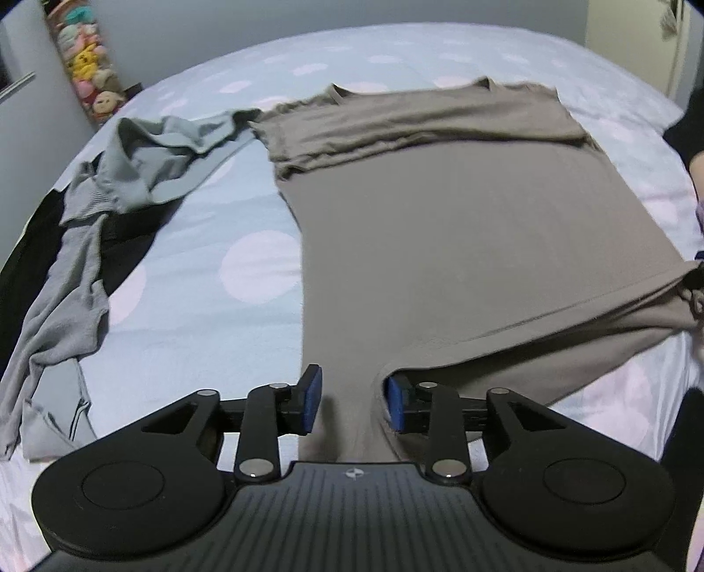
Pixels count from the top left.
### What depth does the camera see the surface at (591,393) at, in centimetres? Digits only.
16.6

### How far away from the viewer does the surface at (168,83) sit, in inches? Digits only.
29.8

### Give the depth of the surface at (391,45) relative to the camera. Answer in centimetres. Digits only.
62.6

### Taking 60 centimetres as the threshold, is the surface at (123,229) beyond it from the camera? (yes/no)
No

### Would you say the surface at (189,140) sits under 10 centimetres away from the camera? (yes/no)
No

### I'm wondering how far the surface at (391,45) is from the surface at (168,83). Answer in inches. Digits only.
27.3

